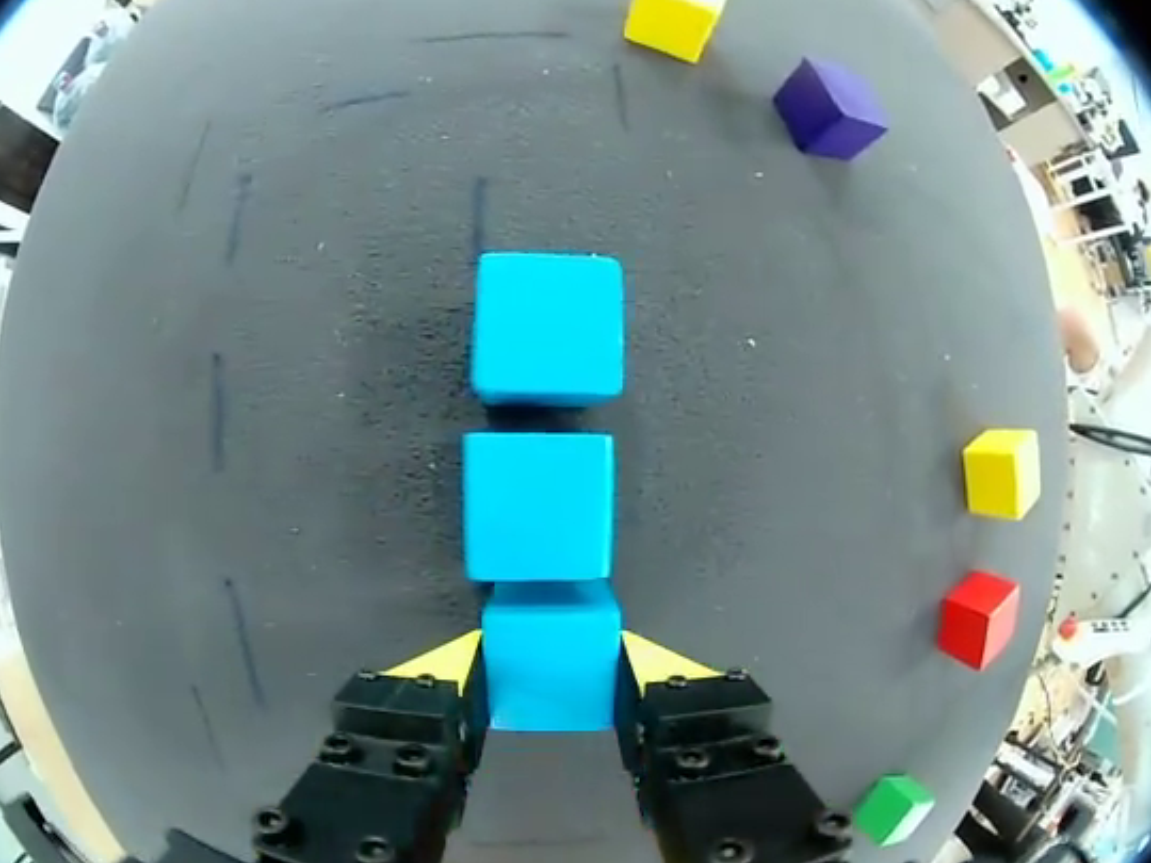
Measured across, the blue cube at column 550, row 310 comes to 0.03 meters.
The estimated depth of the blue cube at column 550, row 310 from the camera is 0.09 meters.
